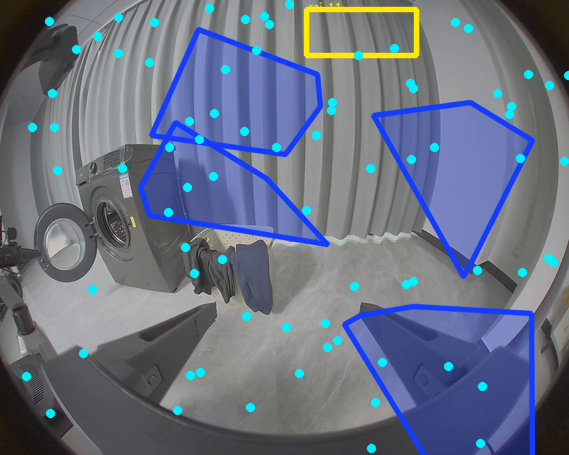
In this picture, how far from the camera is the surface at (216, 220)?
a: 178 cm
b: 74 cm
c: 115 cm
c
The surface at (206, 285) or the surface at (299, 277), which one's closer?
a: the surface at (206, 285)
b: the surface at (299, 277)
a
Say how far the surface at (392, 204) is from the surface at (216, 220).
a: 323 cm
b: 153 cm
b
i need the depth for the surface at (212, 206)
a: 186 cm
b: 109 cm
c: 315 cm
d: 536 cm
b
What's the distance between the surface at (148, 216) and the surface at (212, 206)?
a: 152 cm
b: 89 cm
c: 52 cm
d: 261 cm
c
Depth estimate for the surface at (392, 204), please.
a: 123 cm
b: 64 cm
a
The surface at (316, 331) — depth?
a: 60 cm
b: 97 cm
a
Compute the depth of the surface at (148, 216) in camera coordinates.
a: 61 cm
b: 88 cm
a
